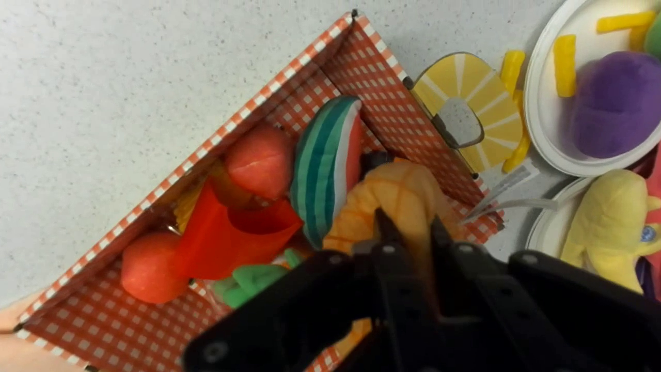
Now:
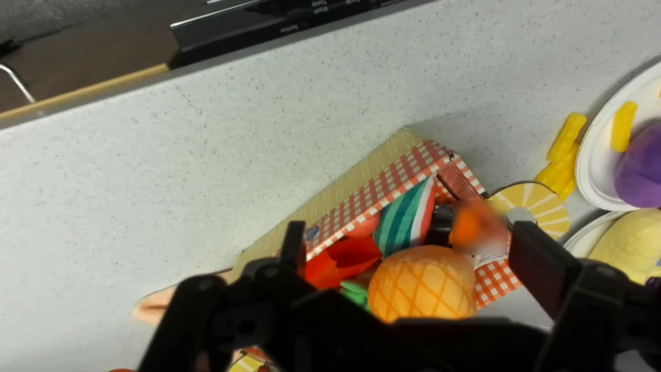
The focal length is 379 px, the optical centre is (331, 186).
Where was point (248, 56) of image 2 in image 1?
out of view
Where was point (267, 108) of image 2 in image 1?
[143, 25]
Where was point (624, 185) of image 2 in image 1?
[582, 128]
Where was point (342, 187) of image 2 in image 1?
hidden
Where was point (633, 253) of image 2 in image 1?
[611, 224]
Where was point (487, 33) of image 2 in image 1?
out of view
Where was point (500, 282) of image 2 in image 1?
hidden
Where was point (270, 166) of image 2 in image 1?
[153, 110]
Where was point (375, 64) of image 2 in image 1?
out of view
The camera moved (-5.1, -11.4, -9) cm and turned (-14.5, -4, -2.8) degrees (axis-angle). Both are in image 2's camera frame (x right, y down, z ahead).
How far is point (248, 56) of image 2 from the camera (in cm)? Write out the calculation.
In image 1: out of view, so can't triangulate
Estimated depth: about 29.8 cm
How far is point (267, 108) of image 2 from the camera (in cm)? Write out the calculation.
In image 1: (143, 25)
Lens distortion: small
With the camera's turn undone = (143, 25) rotated by (14.5, 4, 2.8) degrees = (160, -107)
Disparity in y = -107 - 108 = -215 px
Pixels from centre = -107 - 186 = -293 px
Depth = (focal length * move down - pixels from centre * move ahead) / disparity = (379 * (-11.4) - (-293) * (-9)) / (-215) = (-4320.6 - 2637) / (-215) = -6957.6 / (-215) = 32.4 cm
